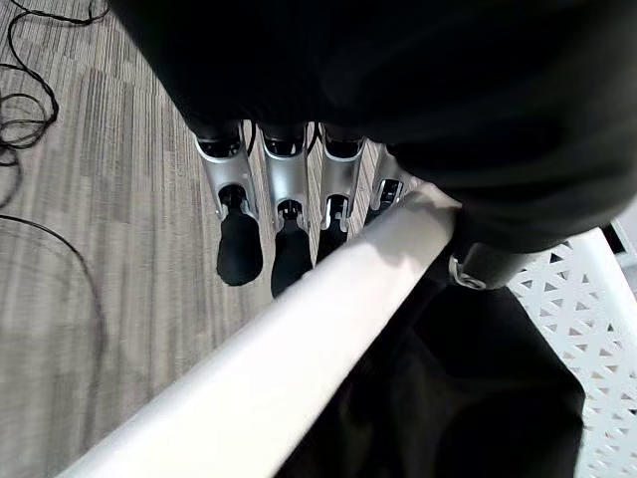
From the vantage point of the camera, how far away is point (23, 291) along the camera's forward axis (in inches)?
21.29

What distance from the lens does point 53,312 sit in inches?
21.79

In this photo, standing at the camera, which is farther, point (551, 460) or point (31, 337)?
point (31, 337)

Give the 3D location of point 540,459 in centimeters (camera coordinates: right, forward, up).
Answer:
(8.7, 12.6, -8.2)

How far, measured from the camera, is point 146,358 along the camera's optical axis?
60.6 centimetres

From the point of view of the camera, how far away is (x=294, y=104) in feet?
0.207

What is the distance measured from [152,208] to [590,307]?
0.797 metres

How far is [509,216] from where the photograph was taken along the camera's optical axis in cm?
6.7

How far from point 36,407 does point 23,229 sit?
0.318m

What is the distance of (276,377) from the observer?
0.226 ft

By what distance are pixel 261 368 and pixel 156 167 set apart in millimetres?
857

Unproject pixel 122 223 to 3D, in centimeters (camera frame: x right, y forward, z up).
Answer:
(-44.1, 68.1, 7.2)

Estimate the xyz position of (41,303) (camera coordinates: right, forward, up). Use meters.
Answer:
(-0.501, 0.549, -0.082)

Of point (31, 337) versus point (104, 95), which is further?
point (104, 95)

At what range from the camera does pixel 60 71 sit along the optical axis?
73.6 cm

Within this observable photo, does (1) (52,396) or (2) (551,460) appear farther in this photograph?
(1) (52,396)

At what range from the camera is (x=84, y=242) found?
62.4 centimetres

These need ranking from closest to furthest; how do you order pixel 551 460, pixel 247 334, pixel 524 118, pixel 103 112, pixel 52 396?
pixel 524 118
pixel 247 334
pixel 551 460
pixel 52 396
pixel 103 112

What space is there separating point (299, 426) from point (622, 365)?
213 mm

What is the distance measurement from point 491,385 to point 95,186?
0.816 metres

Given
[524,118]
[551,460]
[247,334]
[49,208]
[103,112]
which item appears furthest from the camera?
[103,112]

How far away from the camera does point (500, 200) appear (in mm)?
63

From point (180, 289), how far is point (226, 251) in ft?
2.134
